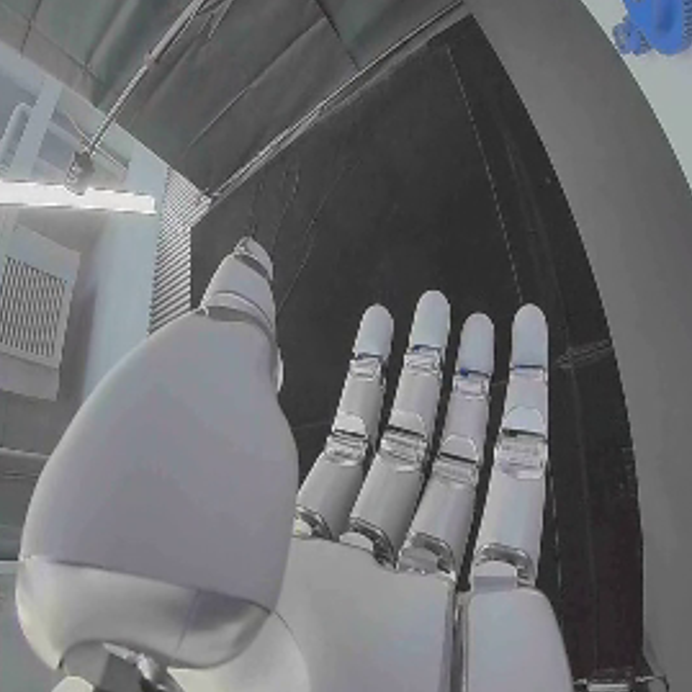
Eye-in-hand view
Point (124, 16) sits 75cm from the camera.
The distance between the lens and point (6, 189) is 90cm.
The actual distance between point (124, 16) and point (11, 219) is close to 137cm.
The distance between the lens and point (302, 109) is 115cm.
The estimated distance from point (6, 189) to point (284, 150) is 115cm.
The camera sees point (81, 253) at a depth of 185cm.
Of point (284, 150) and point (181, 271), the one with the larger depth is point (181, 271).
